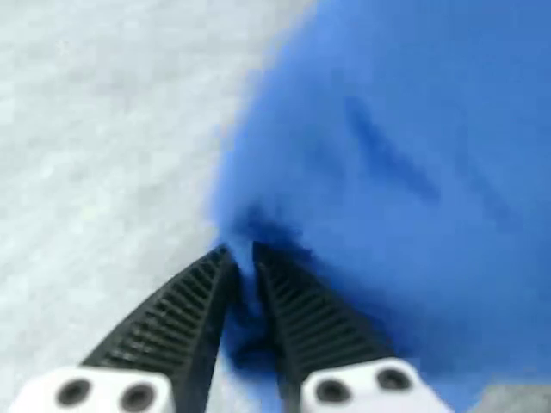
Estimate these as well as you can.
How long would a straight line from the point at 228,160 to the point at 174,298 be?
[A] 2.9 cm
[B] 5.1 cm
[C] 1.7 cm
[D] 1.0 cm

B

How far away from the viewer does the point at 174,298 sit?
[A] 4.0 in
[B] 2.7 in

A

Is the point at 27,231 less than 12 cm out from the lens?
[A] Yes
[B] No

B

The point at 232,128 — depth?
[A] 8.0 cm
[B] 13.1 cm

B

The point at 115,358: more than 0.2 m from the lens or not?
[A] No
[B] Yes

A

